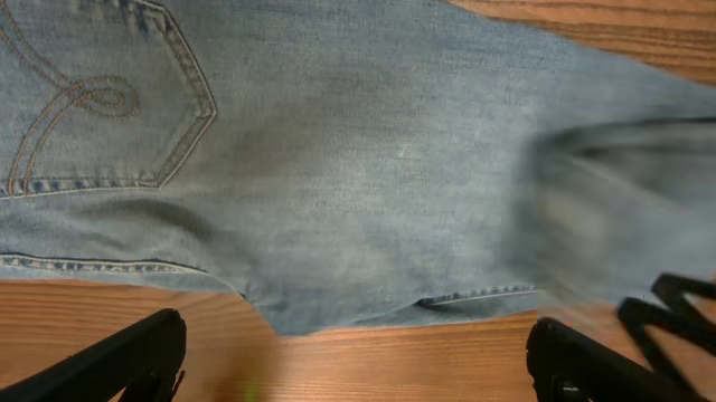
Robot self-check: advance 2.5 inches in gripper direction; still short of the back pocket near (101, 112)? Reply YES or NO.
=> YES
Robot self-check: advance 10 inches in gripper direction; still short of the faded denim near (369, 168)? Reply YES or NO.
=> NO
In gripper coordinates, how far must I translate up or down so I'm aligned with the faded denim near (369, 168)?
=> down: 0.8 inches
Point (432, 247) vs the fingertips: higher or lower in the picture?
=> higher
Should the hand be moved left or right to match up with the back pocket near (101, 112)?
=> left
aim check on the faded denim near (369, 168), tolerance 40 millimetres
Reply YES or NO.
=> YES
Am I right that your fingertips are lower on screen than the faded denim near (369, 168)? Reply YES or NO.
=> YES
